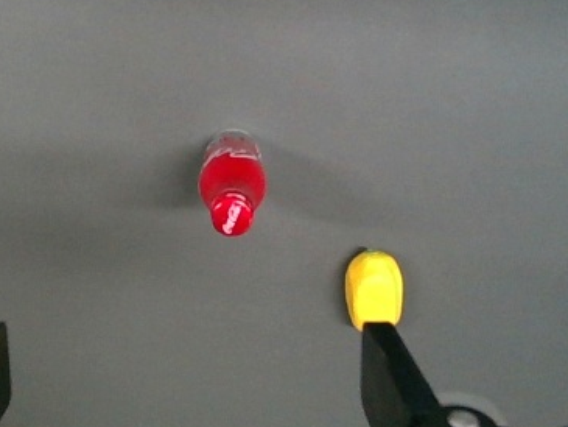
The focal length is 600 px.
Side offset from my fingertips to the bottle located at [231, 181] (cm)? Use a full sentence. -> To line the gripper up with the bottle located at [231, 181], it needs to move 1.9 cm right.
